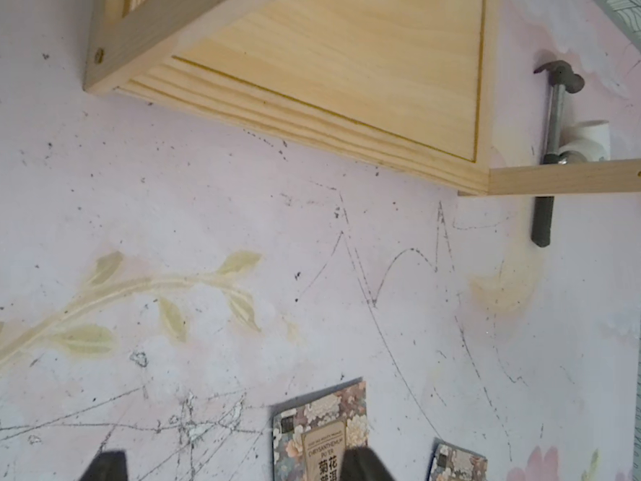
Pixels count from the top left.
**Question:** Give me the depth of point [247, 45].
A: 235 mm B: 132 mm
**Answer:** A: 235 mm

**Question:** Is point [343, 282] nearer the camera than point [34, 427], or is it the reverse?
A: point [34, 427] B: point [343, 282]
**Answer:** A: point [34, 427]

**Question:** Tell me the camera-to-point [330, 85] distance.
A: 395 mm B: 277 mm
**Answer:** B: 277 mm

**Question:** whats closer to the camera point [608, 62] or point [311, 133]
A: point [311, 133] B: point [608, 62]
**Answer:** A: point [311, 133]

